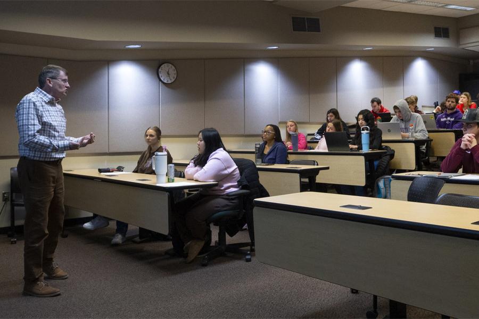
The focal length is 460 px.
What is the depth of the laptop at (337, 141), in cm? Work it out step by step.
Opposite edges: (325, 142), (349, 142)
Actual span: about 31.2 cm
Span in pixels = 349 - 325 = 24 px
Distance from the camera = focal length * actual span / span in pixels = 460 * 31.2 / 24 = 598.0 cm
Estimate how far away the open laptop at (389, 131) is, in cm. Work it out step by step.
Opposite edges: (377, 126), (400, 126)
Actual span: about 33.5 cm
Span in pixels = 400 - 377 = 23 px
Distance from the camera = focal length * actual span / span in pixels = 460 * 33.5 / 23 = 670.0 cm
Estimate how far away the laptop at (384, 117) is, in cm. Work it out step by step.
Opposite edges: (378, 118), (392, 118)
Actual span: about 24.6 cm
Span in pixels = 392 - 378 = 14 px
Distance from the camera = focal length * actual span / span in pixels = 460 * 24.6 / 14 = 808.3 cm
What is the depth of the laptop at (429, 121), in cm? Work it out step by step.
Opposite edges: (425, 113), (429, 130)
Actual span: about 28.3 cm
Span in pixels = sqrt((429 - 425)^2 + (130 - 113)^2) = 17 px
Distance from the camera = focal length * actual span / span in pixels = 460 * 28.3 / 17 = 765.8 cm
